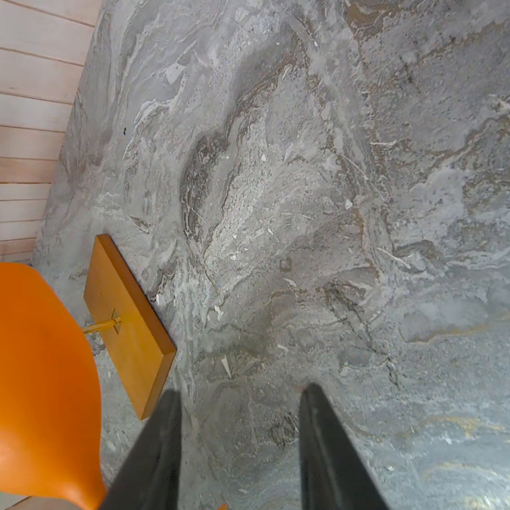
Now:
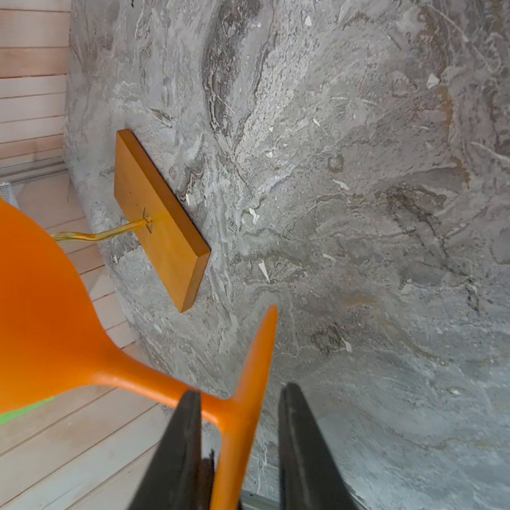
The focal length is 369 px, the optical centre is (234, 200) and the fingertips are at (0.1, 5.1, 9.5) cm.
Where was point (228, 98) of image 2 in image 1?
[200, 210]
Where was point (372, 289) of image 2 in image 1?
[318, 374]
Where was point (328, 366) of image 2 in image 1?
[285, 462]
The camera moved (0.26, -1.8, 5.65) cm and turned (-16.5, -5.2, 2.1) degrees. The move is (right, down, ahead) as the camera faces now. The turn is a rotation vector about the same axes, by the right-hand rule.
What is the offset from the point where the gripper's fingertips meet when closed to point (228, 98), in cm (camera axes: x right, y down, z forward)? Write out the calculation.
Match in image 1: (200, 210)
Lens distortion: small
Without the rotation = (200, 210) rotated by (16.5, 5.2, -2.1) degrees = (232, 102)
Disparity in x = 232 − 228 = 4 px, too small to triangulate
Estimated depth ≈ 32.3 cm
Right of the camera ≈ -0.6 cm
Down from the camera ≈ -8.4 cm
Offset = (right, down, depth) − fingertips = (-0.6, -8.4, 32.3) − (0.1, 5.1, 9.5) = (-0.7, -13.5, 22.8) cm
Between the fingers? no
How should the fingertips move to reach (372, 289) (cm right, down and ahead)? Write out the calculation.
Match in image 1: (318, 374)
Lens distortion: small, but non-square pixels can throw off triangulation
Estimated depth ≈ 24.8 cm
Right of the camera ≈ 9.3 cm
Down from the camera ≈ 5.6 cm
Offset = (right, down, depth) − fingertips = (9.3, 5.6, 24.8) − (0.1, 5.1, 9.5) = (9.2, 0.5, 15.3) cm
Between the fingers? no
